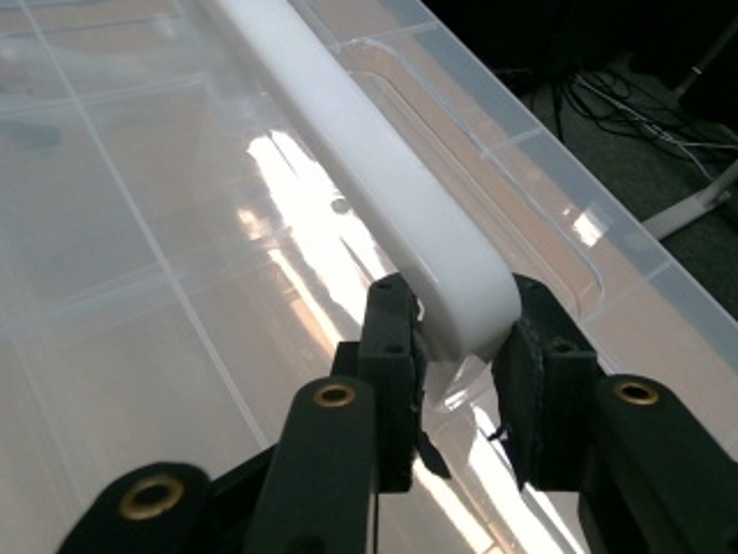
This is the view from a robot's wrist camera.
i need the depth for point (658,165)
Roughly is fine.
~5 ft
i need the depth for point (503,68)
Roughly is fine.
~5 ft
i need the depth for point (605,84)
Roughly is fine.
~6 ft
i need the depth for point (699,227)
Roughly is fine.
~5 ft
